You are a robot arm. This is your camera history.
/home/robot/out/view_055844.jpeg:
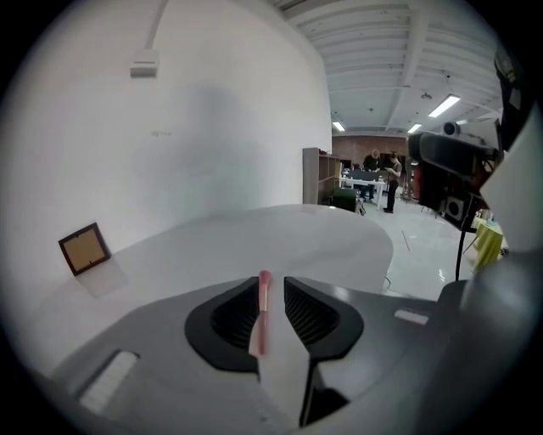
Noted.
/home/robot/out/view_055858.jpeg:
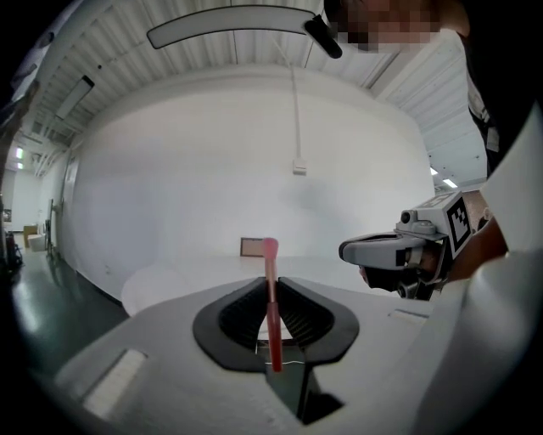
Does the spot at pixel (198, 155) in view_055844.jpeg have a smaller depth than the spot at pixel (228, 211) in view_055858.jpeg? yep
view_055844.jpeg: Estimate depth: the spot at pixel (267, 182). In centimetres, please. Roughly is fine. 74 centimetres
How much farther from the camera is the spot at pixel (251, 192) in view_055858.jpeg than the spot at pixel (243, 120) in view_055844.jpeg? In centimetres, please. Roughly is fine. 29 centimetres
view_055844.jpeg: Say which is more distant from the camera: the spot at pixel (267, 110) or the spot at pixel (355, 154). the spot at pixel (355, 154)
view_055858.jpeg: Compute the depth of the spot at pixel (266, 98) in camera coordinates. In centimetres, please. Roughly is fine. 87 centimetres
